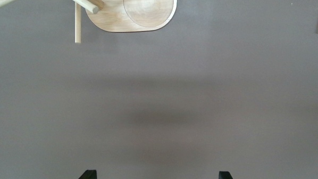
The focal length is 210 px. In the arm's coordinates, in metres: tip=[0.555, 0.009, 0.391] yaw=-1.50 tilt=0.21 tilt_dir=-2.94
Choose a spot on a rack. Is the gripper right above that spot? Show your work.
Rack: pixel (135, 0)
Going straight down, the gripper lands at: (163, 75)
Gap right in the image ≈ -0.059 m
Gap up in the image ≈ 0.181 m
Image right, in the arm's axes = (cos(yaw), sin(yaw)) = (cos(-1.50), sin(-1.50)) = (0.071, -0.997)
Image up, in the arm's axes = (-sin(yaw), cos(yaw)) = (0.997, 0.071)
Move = gap right × image right + gap up × image up = -0.059 × (0.071, -0.997) + 0.181 × (0.997, 0.071) = (0.176, 0.072) m
Goal = tip + move = (0.555, 0.009) + (0.176, 0.072) = (0.731, 0.081) m
Length of the move = √(0.176² + 0.072²) = 0.190 m
Lined up (within 0.02 m)? 0.190 ≥ 0.02, so no
